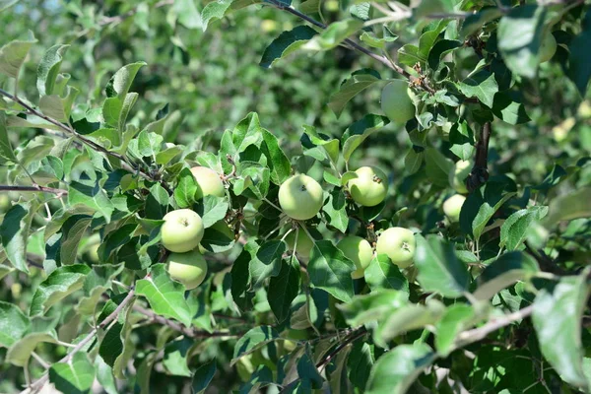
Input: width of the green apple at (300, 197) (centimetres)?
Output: Approx. 5.0 cm.
